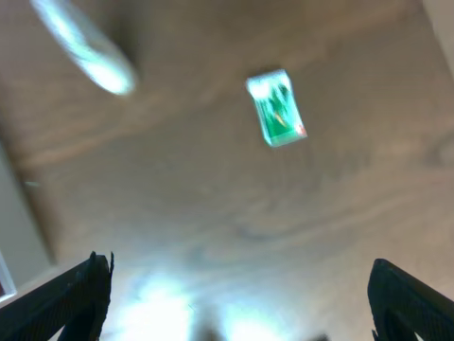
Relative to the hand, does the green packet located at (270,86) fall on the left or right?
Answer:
right
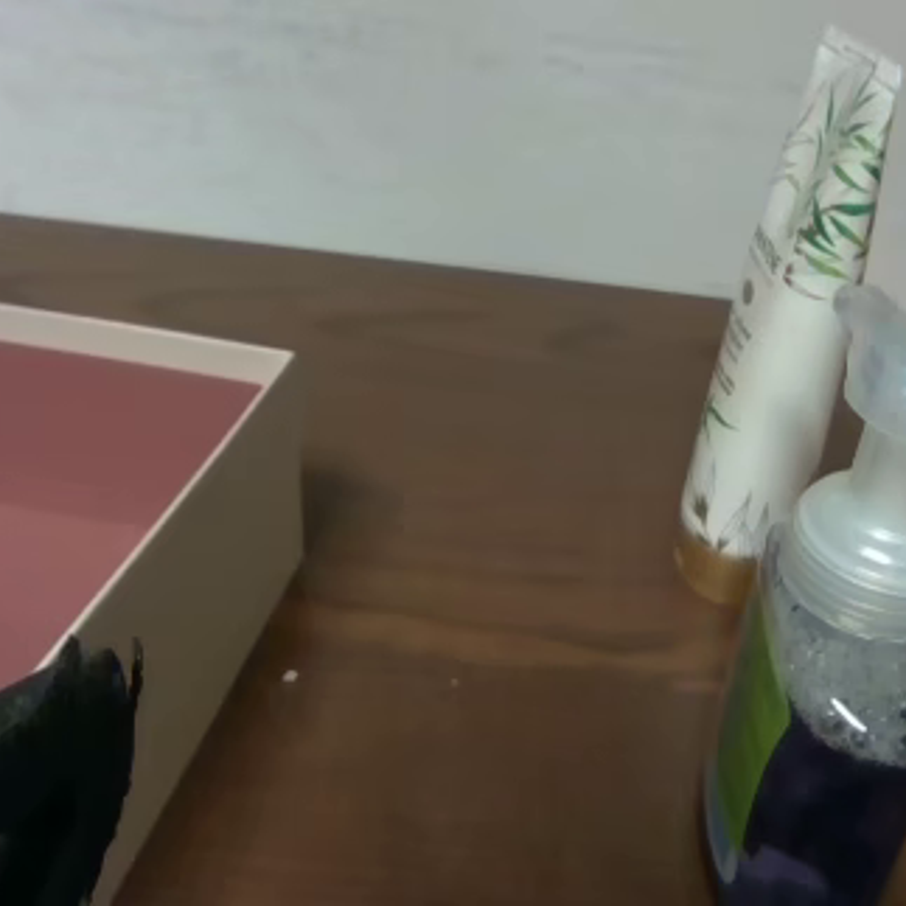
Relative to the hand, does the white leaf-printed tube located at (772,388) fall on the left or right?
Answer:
right
